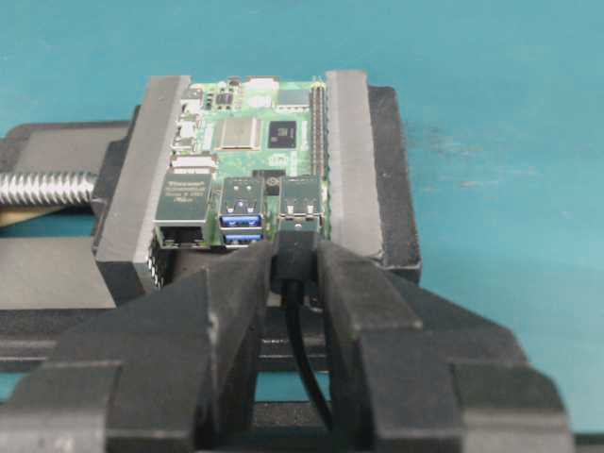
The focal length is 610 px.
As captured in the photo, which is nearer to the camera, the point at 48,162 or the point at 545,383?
the point at 545,383

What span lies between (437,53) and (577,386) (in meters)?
0.22

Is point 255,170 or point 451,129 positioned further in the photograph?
point 451,129

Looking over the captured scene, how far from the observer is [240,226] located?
186mm

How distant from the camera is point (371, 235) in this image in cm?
19.2

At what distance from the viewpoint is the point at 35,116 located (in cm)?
33.4

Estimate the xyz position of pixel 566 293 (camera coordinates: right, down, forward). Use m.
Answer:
(0.106, 0.023, 0.242)

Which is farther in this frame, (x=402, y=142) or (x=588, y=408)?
(x=402, y=142)

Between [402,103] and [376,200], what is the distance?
0.14 meters

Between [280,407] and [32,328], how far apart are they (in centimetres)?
9.3

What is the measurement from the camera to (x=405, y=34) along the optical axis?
37.7 centimetres

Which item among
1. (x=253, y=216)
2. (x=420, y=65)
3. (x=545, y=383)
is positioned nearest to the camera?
(x=545, y=383)

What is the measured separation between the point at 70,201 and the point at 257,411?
4.18 inches

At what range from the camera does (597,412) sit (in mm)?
208

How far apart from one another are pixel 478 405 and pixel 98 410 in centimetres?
4.2

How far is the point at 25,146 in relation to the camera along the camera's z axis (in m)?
0.27

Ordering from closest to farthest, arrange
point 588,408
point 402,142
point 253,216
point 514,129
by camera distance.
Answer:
point 253,216 < point 588,408 < point 402,142 < point 514,129

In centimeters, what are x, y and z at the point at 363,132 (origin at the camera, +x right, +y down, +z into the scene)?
(2.4, -3.8, 22.7)

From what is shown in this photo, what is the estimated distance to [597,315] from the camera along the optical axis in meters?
0.23

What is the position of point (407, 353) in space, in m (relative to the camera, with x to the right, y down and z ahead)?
(0.014, 0.015, 0.080)

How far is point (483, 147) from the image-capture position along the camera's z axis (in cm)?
30.2

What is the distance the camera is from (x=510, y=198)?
0.912 ft
